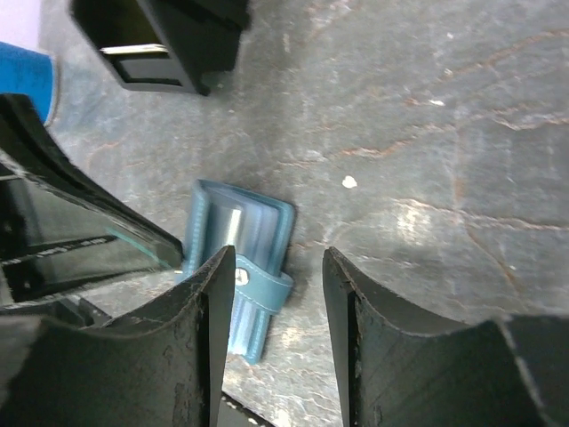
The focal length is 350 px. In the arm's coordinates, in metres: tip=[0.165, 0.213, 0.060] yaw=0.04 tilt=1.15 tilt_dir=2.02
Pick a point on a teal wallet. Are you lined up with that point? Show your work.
Teal wallet: at (242, 218)
Going straight down, the gripper lands at: (340, 254)
Gap right in the image ≈ -0.052 m
Gap up in the image ≈ 0.022 m
Image right, in the arm's axes = (cos(yaw), sin(yaw)) = (cos(0.04), sin(0.04)) = (0.999, 0.040)
Image up, in the arm's axes = (-sin(yaw), cos(yaw)) = (-0.040, 0.999)
Move = gap right * image right + gap up * image up = -0.052 * (0.999, 0.040) + 0.022 * (-0.040, 0.999) = (-0.053, 0.020) m
New position = tip + move = (0.165, 0.213) + (-0.053, 0.020) = (0.112, 0.233) m
Length of the move = sqrt((-0.053)^2 + 0.020^2) = 0.057 m
Lined up (within 0.02 m)? 0.057 >= 0.02, so no
